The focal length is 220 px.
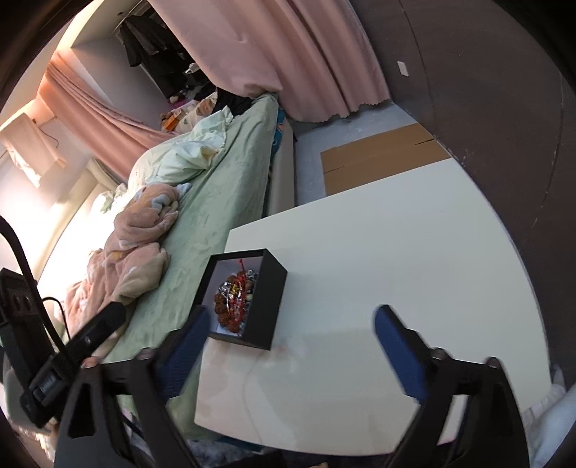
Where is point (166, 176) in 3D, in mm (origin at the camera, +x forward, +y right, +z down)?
(722, -479, -273)

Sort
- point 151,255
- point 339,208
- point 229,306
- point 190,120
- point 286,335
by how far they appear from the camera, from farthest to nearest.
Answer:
point 190,120 > point 151,255 > point 339,208 > point 229,306 > point 286,335

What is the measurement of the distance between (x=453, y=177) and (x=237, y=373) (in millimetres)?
395

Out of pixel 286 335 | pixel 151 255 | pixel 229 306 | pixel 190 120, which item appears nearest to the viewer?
pixel 286 335

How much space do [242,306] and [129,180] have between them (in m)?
1.917

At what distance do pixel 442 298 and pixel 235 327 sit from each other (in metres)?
0.235

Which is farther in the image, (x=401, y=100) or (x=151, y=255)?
(x=401, y=100)

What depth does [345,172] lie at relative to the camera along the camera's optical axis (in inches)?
41.27

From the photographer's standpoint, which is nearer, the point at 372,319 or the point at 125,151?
the point at 372,319

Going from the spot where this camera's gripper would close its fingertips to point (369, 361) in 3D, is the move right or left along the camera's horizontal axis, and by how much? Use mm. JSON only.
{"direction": "right", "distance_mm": 75}

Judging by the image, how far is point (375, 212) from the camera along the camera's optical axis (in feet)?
0.940

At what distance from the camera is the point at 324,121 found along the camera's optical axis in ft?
4.888

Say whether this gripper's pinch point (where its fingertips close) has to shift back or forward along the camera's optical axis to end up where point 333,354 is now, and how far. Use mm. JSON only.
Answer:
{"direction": "forward", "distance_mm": 79}

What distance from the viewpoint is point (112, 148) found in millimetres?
1424

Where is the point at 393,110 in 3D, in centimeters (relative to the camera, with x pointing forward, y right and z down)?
(120.0, 70.5, -95.1)

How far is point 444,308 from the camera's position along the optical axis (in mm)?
176

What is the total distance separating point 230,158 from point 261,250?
0.571 meters

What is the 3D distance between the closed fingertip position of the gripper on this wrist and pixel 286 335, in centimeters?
13.6

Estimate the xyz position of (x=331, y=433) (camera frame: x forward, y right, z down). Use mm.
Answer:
(155, 39, 179)

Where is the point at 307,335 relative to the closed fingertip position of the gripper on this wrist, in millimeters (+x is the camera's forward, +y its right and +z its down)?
(106, 18, 62)

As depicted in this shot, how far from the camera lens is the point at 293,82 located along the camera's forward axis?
3.804 feet

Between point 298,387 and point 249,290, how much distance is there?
0.128 m

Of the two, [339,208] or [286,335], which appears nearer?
[286,335]

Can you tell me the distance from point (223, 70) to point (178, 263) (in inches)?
49.08

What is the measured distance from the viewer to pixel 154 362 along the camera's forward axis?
0.208ft

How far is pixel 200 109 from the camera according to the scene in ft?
4.497

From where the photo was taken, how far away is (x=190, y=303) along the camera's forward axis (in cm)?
36.1
